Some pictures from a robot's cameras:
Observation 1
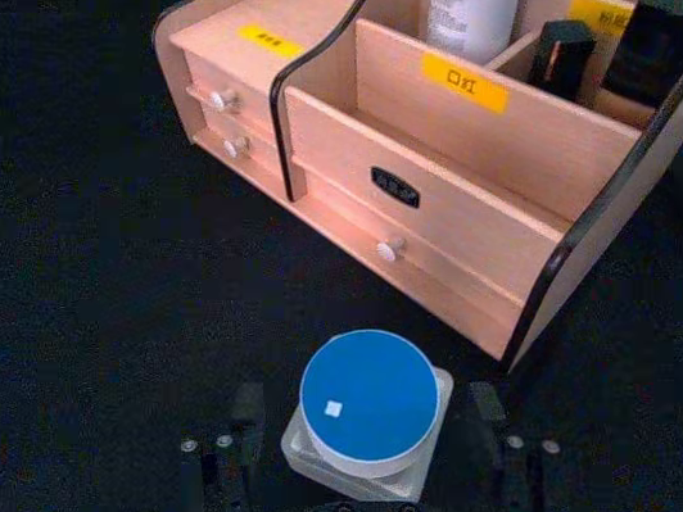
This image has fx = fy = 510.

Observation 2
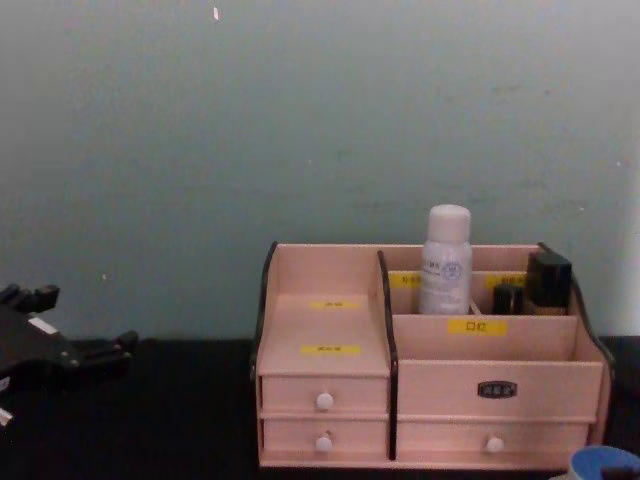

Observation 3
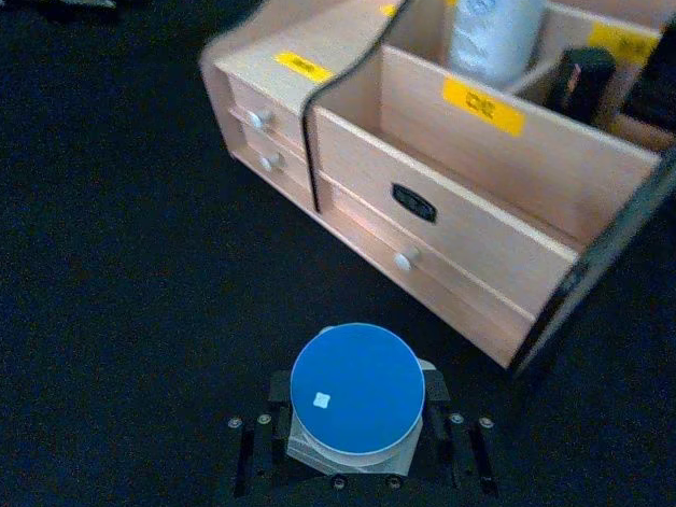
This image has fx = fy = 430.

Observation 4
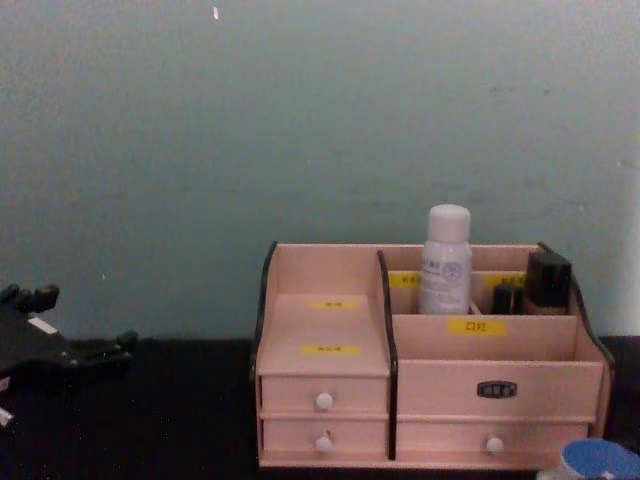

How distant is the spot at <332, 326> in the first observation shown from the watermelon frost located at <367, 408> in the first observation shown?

9.2 cm

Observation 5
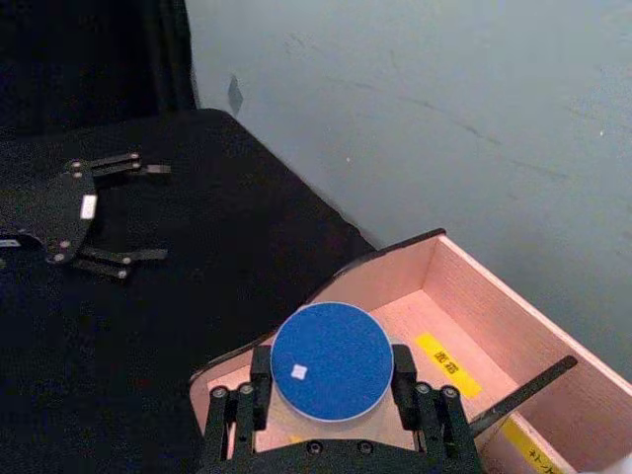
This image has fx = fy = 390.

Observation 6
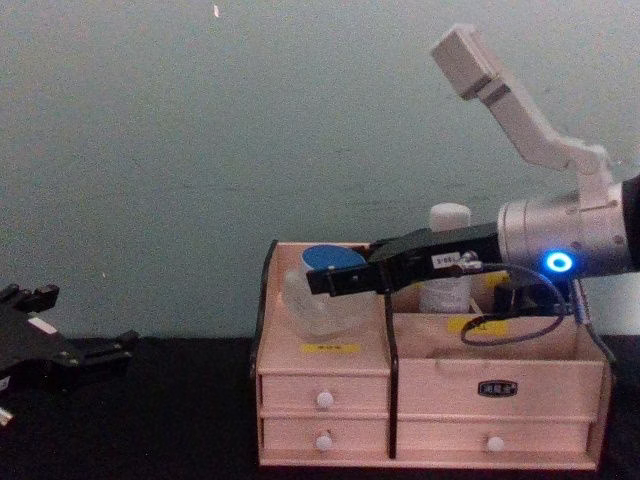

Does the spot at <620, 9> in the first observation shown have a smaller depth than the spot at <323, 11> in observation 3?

Yes

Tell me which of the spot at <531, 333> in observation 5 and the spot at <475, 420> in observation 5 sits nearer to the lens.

The spot at <475, 420> in observation 5

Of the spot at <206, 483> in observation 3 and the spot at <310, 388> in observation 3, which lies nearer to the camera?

The spot at <310, 388> in observation 3

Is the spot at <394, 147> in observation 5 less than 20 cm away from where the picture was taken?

No

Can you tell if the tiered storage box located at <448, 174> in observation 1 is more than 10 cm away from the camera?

Yes

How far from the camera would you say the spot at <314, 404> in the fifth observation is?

14.1 cm

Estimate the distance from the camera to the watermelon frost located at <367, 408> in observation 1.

18.9 cm

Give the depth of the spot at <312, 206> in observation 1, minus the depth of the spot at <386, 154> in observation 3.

10.7 cm

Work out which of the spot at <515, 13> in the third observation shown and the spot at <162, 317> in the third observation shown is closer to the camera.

The spot at <515, 13> in the third observation shown

